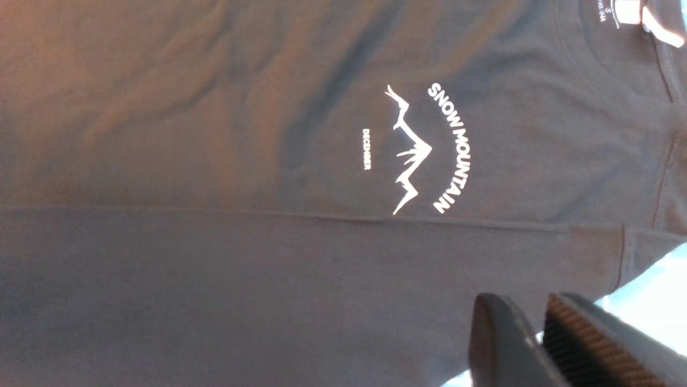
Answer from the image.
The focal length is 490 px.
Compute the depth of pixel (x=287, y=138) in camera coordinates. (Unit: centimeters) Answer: 31.3
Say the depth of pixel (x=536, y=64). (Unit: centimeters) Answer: 35.0
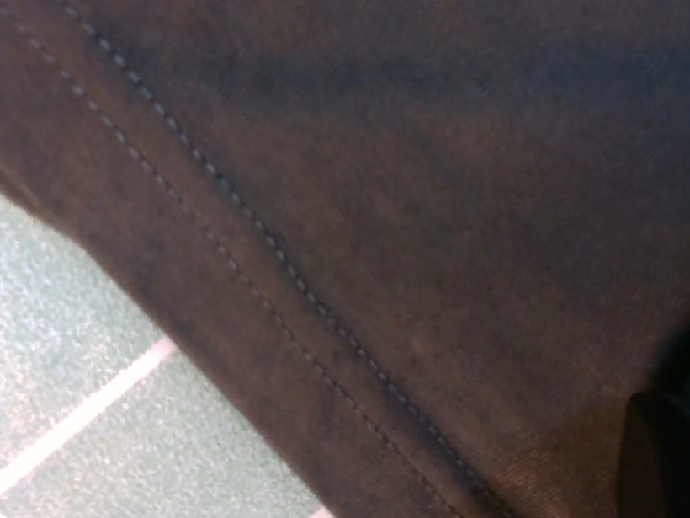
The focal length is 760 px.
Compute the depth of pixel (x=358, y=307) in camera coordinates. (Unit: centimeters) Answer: 11.0
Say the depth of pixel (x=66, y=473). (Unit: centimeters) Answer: 12.0
